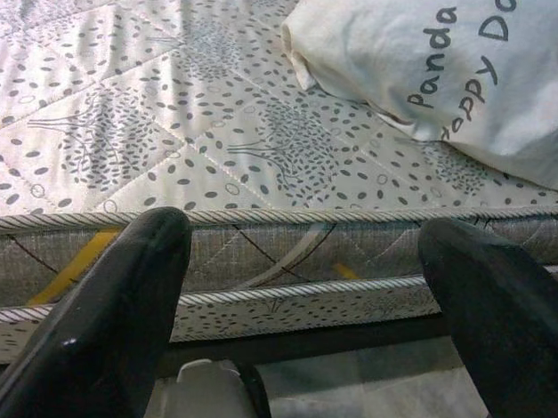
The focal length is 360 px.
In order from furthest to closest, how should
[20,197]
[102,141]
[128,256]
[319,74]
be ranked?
[319,74], [102,141], [20,197], [128,256]

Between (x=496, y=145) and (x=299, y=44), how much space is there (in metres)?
0.192

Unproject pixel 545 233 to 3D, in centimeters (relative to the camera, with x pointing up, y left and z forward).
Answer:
(-2.2, -23.5, 31.4)

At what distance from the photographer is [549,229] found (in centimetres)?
31.3

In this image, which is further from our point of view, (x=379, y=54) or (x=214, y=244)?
(x=379, y=54)

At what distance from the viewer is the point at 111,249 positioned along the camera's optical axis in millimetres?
75

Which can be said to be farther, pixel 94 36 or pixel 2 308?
pixel 94 36

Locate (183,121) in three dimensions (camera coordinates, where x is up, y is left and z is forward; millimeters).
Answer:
(70, 76, 289)

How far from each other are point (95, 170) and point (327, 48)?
8.19 inches

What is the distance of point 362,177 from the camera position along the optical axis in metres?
0.290

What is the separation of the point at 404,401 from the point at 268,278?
44.7cm

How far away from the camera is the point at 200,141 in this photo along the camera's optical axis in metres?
0.279

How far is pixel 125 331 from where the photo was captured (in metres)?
0.062

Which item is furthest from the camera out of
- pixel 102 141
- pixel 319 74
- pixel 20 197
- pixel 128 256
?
pixel 319 74

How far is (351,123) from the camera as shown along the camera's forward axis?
327mm

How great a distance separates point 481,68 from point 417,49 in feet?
0.165

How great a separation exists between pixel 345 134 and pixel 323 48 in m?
0.075

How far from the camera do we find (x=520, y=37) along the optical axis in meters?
0.263

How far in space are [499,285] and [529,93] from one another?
0.283 metres

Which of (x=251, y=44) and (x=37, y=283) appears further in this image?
(x=251, y=44)

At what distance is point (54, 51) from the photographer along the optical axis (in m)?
0.312

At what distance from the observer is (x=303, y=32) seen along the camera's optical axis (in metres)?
0.310

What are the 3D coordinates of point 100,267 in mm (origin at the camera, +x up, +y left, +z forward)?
(-11, 34, 69)
